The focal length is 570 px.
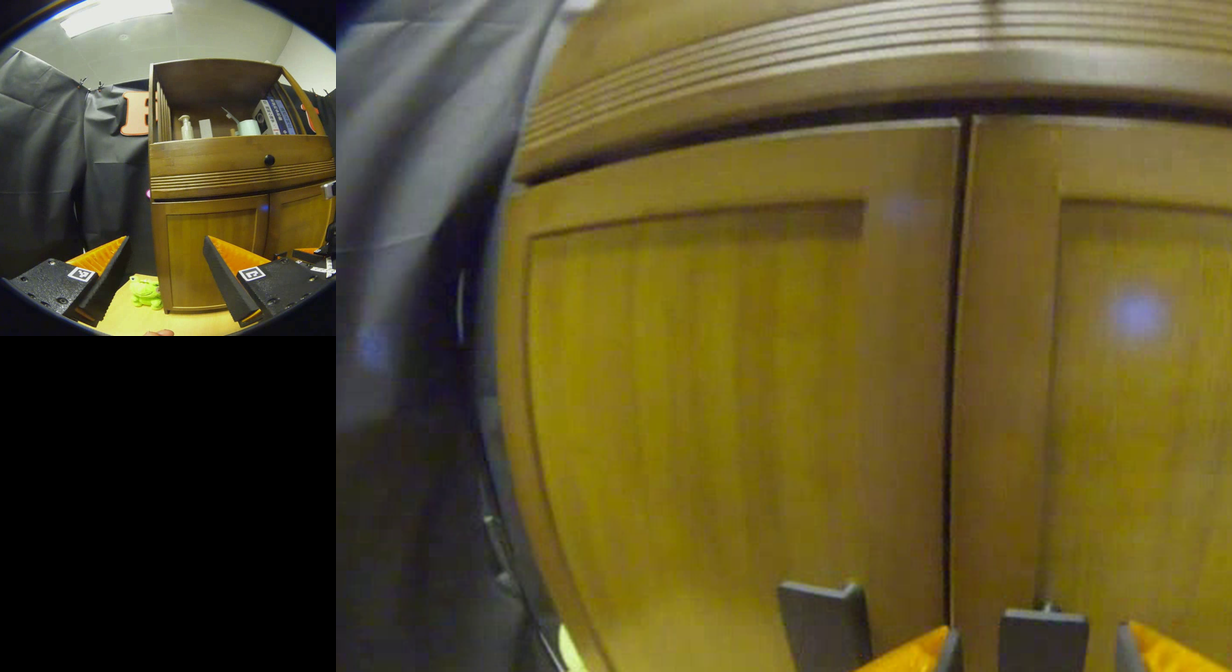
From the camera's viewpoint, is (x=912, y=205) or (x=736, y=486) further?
(x=736, y=486)

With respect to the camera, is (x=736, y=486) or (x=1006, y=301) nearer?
(x=1006, y=301)

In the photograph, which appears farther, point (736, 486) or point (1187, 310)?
point (736, 486)

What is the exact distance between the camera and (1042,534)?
15.8cm

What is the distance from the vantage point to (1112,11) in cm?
12.7

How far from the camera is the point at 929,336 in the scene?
167 millimetres

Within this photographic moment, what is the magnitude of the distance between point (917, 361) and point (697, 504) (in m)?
0.121

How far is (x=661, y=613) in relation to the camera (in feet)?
0.859

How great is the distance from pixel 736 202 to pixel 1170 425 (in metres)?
0.171

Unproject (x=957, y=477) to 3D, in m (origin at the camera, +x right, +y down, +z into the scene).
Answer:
(0.055, 0.053, 0.168)

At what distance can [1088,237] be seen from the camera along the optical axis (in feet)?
0.461

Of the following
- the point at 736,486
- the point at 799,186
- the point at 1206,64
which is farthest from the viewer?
the point at 736,486

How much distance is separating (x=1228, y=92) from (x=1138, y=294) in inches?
3.21

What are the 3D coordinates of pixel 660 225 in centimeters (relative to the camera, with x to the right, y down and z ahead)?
(-5.3, -4.9, 21.5)

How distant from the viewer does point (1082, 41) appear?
0.132 metres

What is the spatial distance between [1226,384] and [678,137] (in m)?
0.229

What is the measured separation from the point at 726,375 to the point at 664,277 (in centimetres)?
5.1

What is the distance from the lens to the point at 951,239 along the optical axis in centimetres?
16.0

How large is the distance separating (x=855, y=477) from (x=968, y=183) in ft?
0.384

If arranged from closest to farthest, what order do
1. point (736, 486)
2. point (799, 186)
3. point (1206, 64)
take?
point (1206, 64) → point (799, 186) → point (736, 486)

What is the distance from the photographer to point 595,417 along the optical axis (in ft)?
0.816

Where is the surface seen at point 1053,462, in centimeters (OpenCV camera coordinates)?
(8.3, 4.5, 15.3)

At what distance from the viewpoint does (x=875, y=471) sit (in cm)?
18.3
